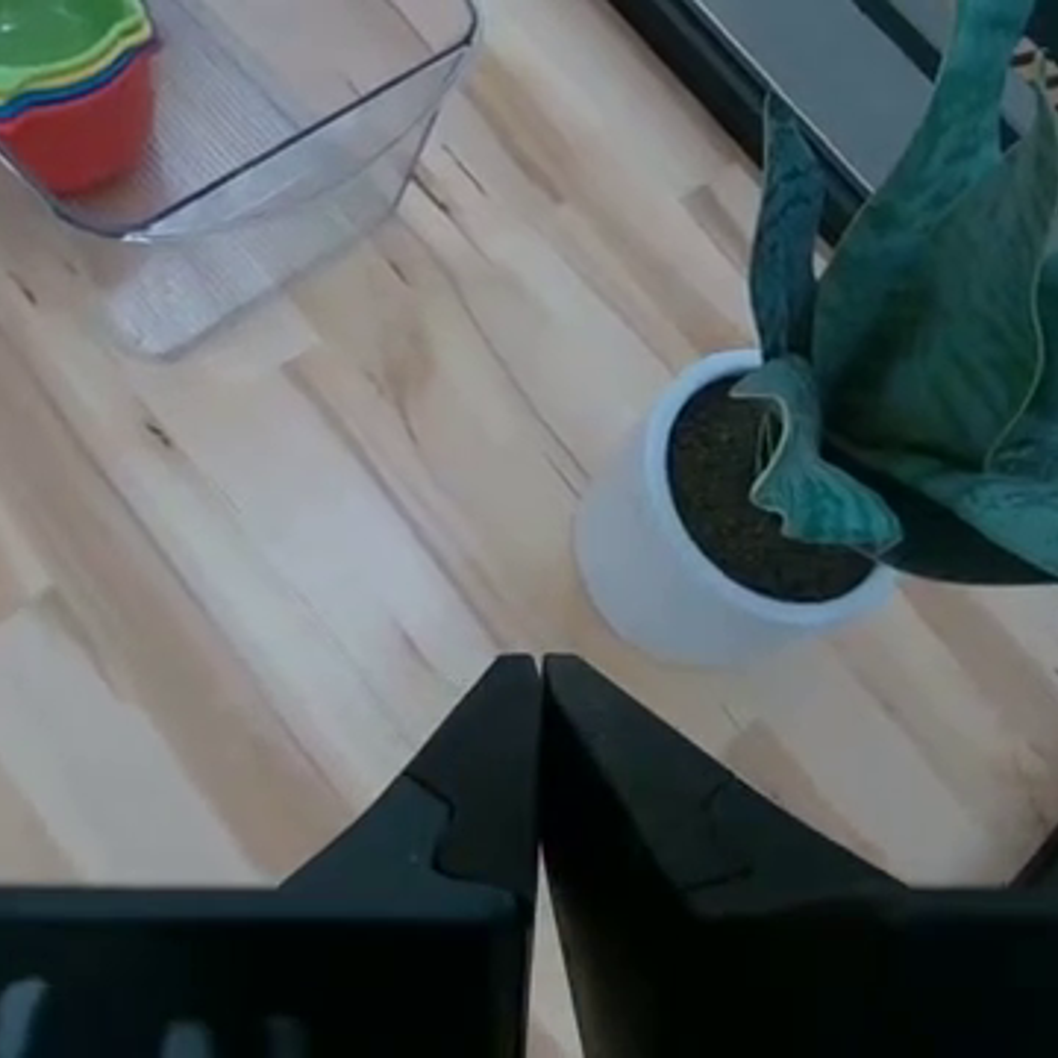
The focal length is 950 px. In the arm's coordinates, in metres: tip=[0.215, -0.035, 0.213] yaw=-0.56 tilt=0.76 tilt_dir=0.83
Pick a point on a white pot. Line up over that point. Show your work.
White pot: at (671, 603)
Spot straight below the gripper: (369, 846)
Gap right in the picture ≈ 0.093 m
Gap up in the picture ≈ 0.075 m
Picture right, in the arm's axes = (cos(yaw), sin(yaw)) = (cos(-0.56), sin(-0.56)) = (0.847, -0.531)
Picture up, in the arm's axes = (-sin(yaw), cos(yaw)) = (0.531, 0.847)
Move = gap right × picture right + gap up × picture up = 0.093 × (0.847, -0.531) + 0.075 × (0.531, 0.847) = (0.119, 0.014) m
New position = tip + move = (0.215, -0.035) + (0.119, 0.014) = (0.334, -0.021) m
Length of the move = √(0.119² + 0.014²) = 0.120 m
Already lined up (within 0.02 m)? 0.120 ≥ 0.02, so no
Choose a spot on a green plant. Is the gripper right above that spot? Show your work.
Green plant: at (1024, 395)
Spot straight below the gripper: (369, 846)
Gap right in the picture ≈ 0.111 m
Gap up in the picture ≈ 0.074 m
Picture right, in the arm's axes = (cos(yaw), sin(yaw)) = (cos(-0.56), sin(-0.56)) = (0.847, -0.531)
Picture up, in the arm's axes = (-sin(yaw), cos(yaw)) = (0.531, 0.847)
Move = gap right × picture right + gap up × picture up = 0.111 × (0.847, -0.531) + 0.074 × (0.531, 0.847) = (0.133, 0.004) m
New position = tip + move = (0.215, -0.035) + (0.133, 0.004) = (0.348, -0.031) m
Length of the move = √(0.133² + 0.004²) = 0.133 m
Lined up (within 0.02 m)? 0.133 ≥ 0.02, so no
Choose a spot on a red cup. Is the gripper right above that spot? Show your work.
Red cup: at (72, 142)
Spot straight below the gripper: (369, 846)
Gap right in the picture ≈ -0.121 m
Gap up in the picture ≈ 0.232 m
Picture right, in the arm's axes = (cos(yaw), sin(yaw)) = (cos(-0.56), sin(-0.56)) = (0.847, -0.531)
Picture up, in the arm's axes = (-sin(yaw), cos(yaw)) = (0.531, 0.847)
Move = gap right × picture right + gap up × picture up = -0.121 × (0.847, -0.531) + 0.232 × (0.531, 0.847) = (0.021, 0.261) m
New position = tip + move = (0.215, -0.035) + (0.021, 0.261) = (0.236, 0.226) m
Length of the move = √(0.021² + 0.261²) = 0.262 m
Lined up (within 0.02 m)? 0.262 ≥ 0.02, so no
